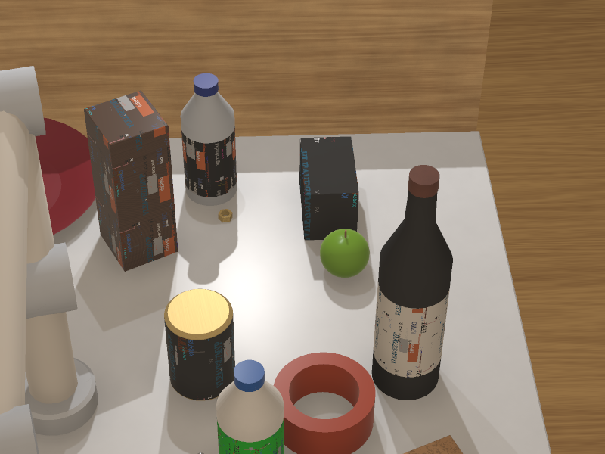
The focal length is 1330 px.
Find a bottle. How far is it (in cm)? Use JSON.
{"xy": [412, 296], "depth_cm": 136.7}
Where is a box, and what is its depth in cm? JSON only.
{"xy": [327, 186], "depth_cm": 162.2}
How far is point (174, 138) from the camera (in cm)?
189.2
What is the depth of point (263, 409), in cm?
130.3
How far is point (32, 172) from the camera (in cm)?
131.2
